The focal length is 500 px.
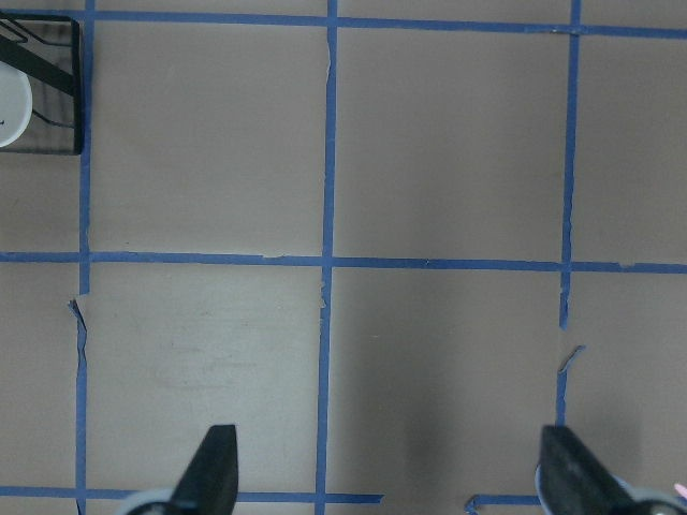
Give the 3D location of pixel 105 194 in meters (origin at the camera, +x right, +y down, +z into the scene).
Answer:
(-0.240, -0.062, 0.492)

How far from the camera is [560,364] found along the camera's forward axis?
1.648 ft

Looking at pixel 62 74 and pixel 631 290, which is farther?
pixel 631 290

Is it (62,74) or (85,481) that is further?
(85,481)

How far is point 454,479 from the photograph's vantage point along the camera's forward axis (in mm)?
503

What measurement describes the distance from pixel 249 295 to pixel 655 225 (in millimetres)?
415

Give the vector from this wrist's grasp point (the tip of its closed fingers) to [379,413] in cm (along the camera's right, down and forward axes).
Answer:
(2.0, 10.0, 34.0)

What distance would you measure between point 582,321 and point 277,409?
0.320 metres

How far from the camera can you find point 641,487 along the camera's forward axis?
1.659ft

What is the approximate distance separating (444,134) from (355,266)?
159mm

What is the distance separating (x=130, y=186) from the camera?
49.2cm

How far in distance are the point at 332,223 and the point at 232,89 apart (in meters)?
0.166

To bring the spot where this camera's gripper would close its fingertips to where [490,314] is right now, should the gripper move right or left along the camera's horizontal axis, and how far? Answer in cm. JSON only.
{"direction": "right", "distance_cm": 13.1}

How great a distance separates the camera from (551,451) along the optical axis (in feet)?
0.454

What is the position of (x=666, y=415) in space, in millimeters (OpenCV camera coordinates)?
(324, 162, 504)

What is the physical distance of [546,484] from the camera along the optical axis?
0.141 meters

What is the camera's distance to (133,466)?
0.498 metres

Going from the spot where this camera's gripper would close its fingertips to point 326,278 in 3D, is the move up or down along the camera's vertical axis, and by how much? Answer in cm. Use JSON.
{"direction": "up", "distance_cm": 3.7}

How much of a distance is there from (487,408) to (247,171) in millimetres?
339

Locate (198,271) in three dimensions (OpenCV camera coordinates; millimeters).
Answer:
(-150, 15, 495)

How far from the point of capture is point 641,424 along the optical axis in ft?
1.654

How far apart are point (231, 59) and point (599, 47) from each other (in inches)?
14.48

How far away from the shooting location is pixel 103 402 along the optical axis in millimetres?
496

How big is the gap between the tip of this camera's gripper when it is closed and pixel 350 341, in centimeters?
34.0
